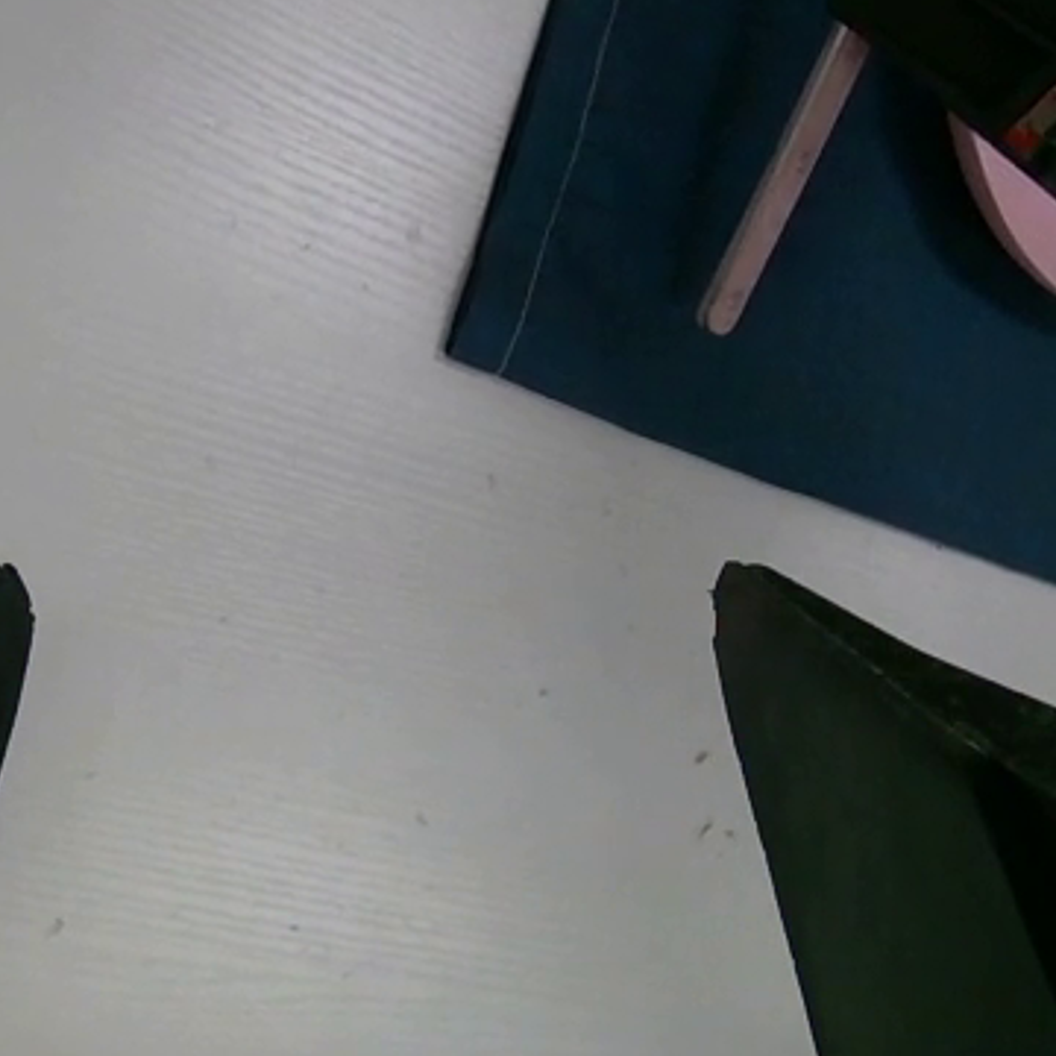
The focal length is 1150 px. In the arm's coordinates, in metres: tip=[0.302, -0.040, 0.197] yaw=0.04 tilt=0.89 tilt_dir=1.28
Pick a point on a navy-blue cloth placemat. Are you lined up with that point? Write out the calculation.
Navy-blue cloth placemat: pixel (896, 379)
Where the gripper would land if lowered vertically: (148, 481)
Error right in the image ~ 0.269 m
Error up in the image ~ 0.028 m
Image right, in the arm's axes = (cos(yaw), sin(yaw)) = (cos(0.04), sin(0.04)) = (0.999, 0.040)
Image up, in the arm's axes = (-sin(yaw), cos(yaw)) = (-0.040, 0.999)
Move = error right * image right + error up * image up = 0.269 * (0.999, 0.040) + 0.028 * (-0.040, 0.999) = (0.268, 0.039) m
Goal = tip + move = (0.302, -0.040) + (0.268, 0.039) = (0.570, -0.001) m
Distance to move = sqrt(0.268**2 + 0.039**2) = 0.271 m
Lined up (within 0.02 m)? 0.271 >= 0.02, so no
